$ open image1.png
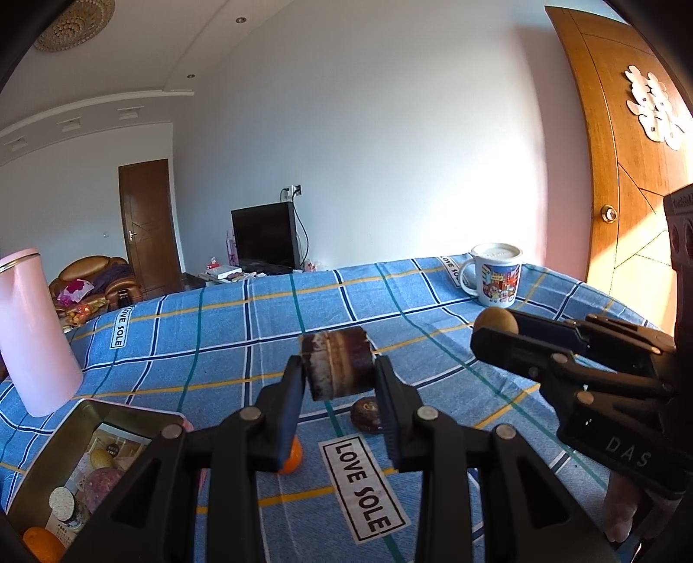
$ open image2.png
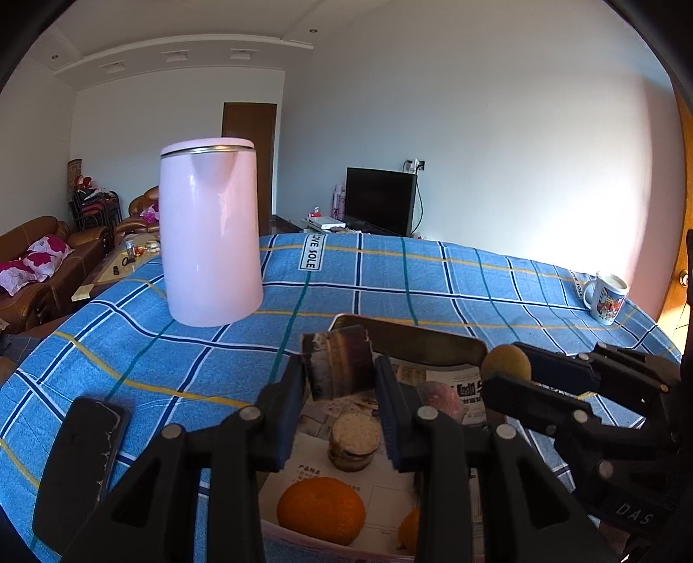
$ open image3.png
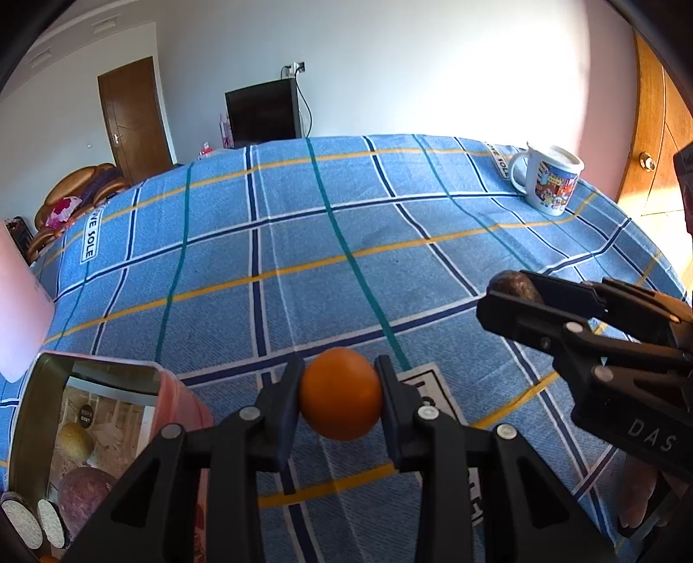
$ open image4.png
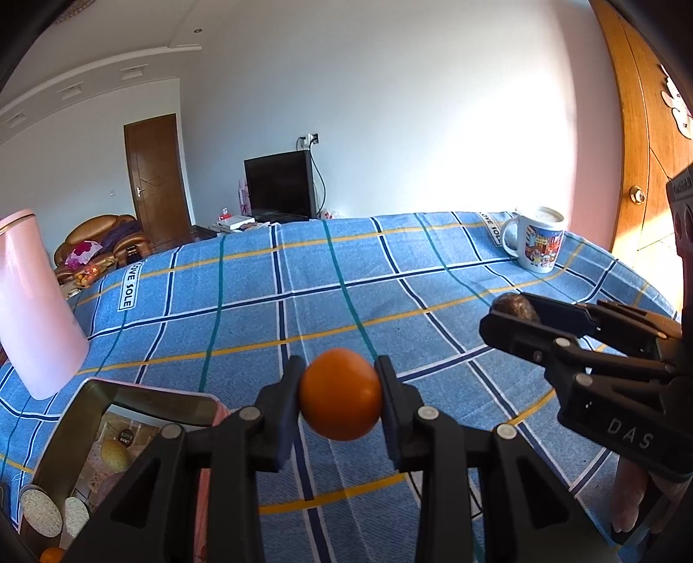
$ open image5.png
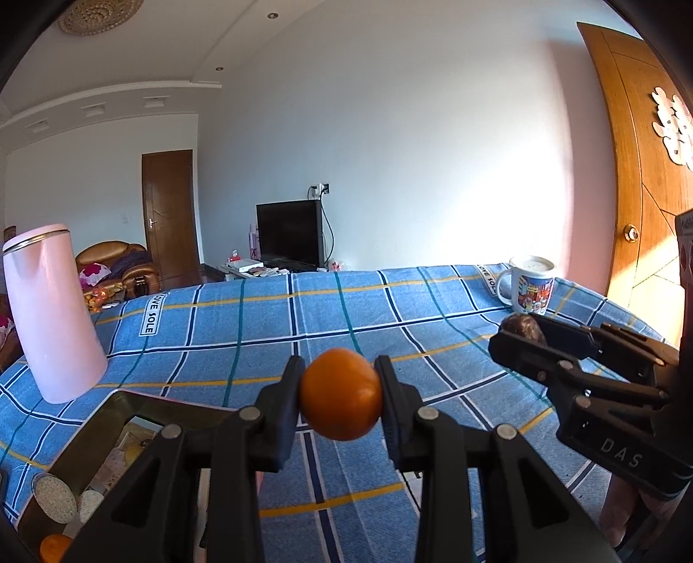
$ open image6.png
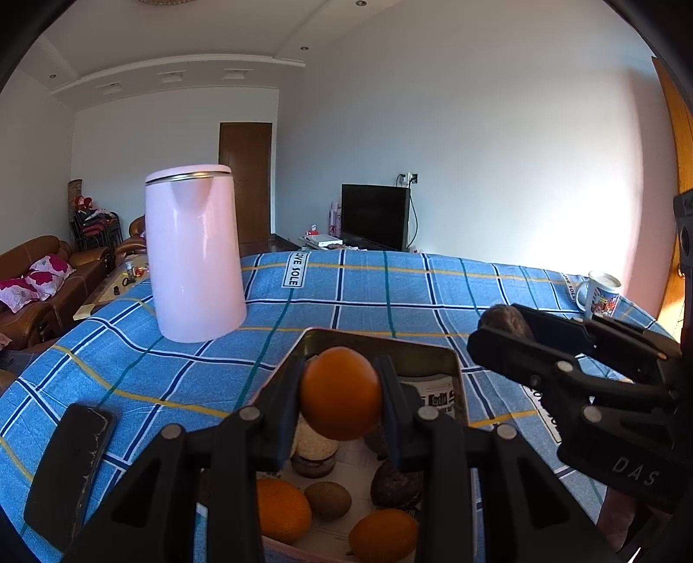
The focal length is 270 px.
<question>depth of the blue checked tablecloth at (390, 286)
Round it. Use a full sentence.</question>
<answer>The z-distance from the camera to the blue checked tablecloth at (390, 286) is 17 inches.</answer>
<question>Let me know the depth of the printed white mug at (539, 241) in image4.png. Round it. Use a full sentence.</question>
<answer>Seen from the camera, the printed white mug at (539, 241) in image4.png lies at a depth of 13 inches.</answer>
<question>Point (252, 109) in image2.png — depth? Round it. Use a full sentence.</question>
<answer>The distance from the camera to point (252, 109) in image2.png is 128 inches.</answer>
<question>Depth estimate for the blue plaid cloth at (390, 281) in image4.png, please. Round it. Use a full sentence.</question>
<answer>Along the camera's viewing axis, the blue plaid cloth at (390, 281) in image4.png is 13 inches out.</answer>
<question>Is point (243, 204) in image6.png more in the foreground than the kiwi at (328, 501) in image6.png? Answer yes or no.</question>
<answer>No.</answer>
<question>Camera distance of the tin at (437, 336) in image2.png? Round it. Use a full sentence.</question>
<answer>Looking through the camera, the tin at (437, 336) in image2.png is about 9 inches away.</answer>
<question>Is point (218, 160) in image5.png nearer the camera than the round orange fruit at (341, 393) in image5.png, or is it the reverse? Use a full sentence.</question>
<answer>Looking at point (218, 160) in image5.png and the round orange fruit at (341, 393) in image5.png, the camera sits closer to the round orange fruit at (341, 393) in image5.png.</answer>
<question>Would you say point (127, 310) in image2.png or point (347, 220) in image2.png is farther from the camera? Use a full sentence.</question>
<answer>When point (127, 310) in image2.png and point (347, 220) in image2.png are compared by camera distance, the farther is point (347, 220) in image2.png.</answer>
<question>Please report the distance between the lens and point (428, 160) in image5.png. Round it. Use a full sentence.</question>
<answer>Point (428, 160) in image5.png has a depth from the camera of 45 inches.</answer>
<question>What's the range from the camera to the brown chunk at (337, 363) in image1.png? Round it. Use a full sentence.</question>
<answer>By my estimate, the brown chunk at (337, 363) in image1.png is 4 inches from the camera.</answer>
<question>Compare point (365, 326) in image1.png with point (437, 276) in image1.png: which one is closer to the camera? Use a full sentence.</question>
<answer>In the depth comparison of point (365, 326) in image1.png and point (437, 276) in image1.png, the closer one is point (365, 326) in image1.png.</answer>
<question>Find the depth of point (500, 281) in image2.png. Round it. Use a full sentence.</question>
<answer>In camera coordinates, point (500, 281) in image2.png has a depth of 17 inches.</answer>
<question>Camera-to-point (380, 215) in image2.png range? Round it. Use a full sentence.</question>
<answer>Seen from the camera, point (380, 215) in image2.png lies at a depth of 72 inches.</answer>
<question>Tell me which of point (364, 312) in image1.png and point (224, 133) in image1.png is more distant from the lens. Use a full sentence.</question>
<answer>Between point (364, 312) in image1.png and point (224, 133) in image1.png, the more distant from the lens is point (224, 133) in image1.png.</answer>
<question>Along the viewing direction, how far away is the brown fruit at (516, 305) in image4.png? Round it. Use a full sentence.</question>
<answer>Relative to the camera, the brown fruit at (516, 305) in image4.png sits at a depth of 5 inches.</answer>
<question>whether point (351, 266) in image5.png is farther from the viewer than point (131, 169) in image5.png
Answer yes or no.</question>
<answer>No.</answer>
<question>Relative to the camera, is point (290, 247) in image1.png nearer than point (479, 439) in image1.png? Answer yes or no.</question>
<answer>No.</answer>
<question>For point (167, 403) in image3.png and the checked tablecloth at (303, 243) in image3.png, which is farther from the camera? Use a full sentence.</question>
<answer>When point (167, 403) in image3.png and the checked tablecloth at (303, 243) in image3.png are compared by camera distance, the farther is the checked tablecloth at (303, 243) in image3.png.</answer>
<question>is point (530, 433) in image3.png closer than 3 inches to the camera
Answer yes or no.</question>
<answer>No.</answer>
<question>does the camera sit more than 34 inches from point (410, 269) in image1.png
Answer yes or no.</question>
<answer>No.</answer>
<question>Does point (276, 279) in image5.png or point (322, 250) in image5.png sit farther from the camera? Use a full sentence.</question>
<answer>Ranking point (276, 279) in image5.png and point (322, 250) in image5.png by depth, the farther comes out as point (322, 250) in image5.png.</answer>
